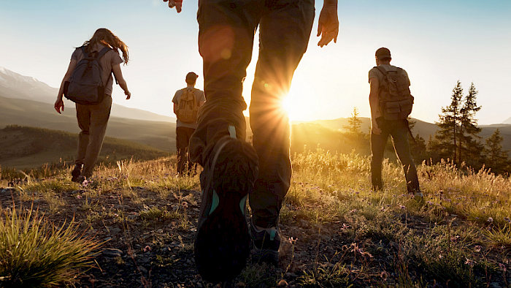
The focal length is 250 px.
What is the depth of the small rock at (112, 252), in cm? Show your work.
Edges: (102, 251), (122, 253)
Actual size ~ 12.9 cm
Size in pixels = sqrt((122 - 102)**2 + (253 - 251)**2) = 20 px
Depth = focal length * actual size / size in pixels = 250 * 12.9 / 20 = 161.2 cm
